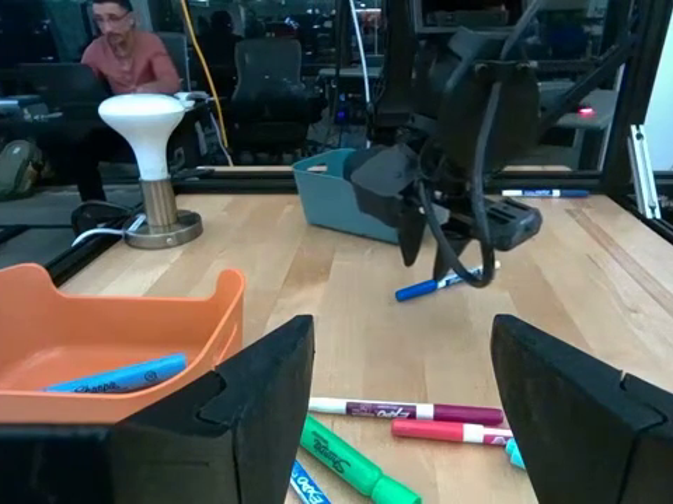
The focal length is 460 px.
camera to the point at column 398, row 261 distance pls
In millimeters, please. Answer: 534 millimeters
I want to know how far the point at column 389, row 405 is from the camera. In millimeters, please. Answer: 311 millimeters
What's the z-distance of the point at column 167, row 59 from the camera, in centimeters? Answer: 248.4 centimeters
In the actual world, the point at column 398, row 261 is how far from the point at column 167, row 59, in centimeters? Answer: 241.5 centimeters
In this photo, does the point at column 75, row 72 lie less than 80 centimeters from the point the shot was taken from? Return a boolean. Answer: false
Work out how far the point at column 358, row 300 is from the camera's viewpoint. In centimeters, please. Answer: 45.8 centimeters
